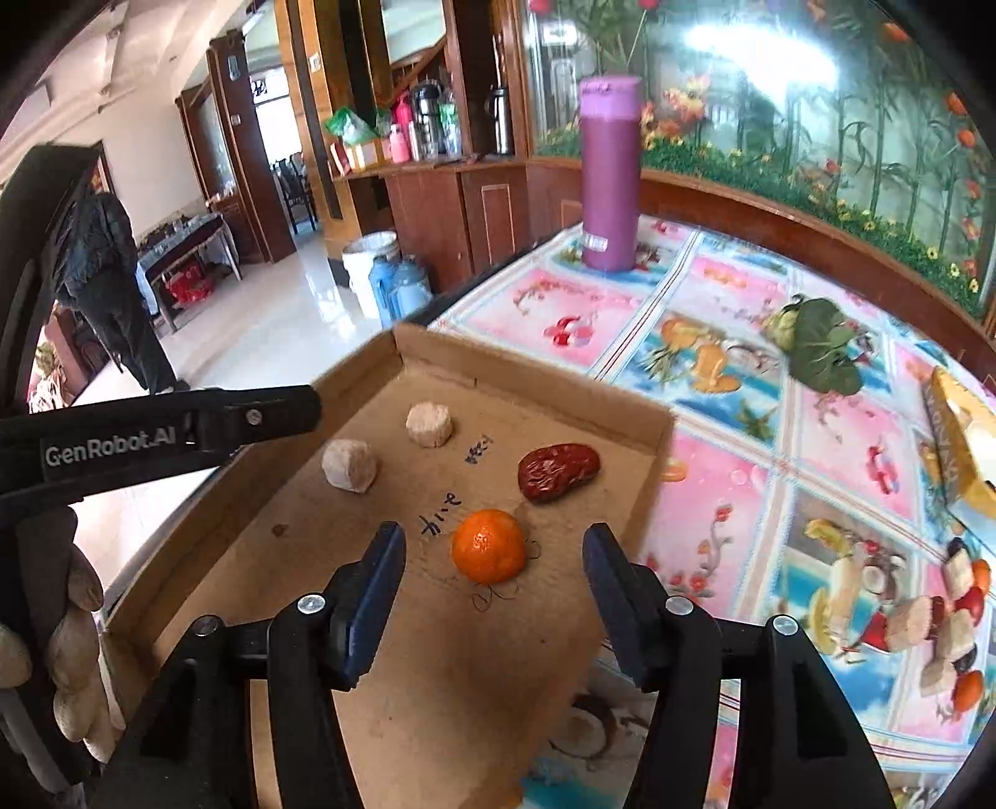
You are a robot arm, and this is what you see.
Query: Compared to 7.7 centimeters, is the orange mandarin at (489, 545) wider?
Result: No.
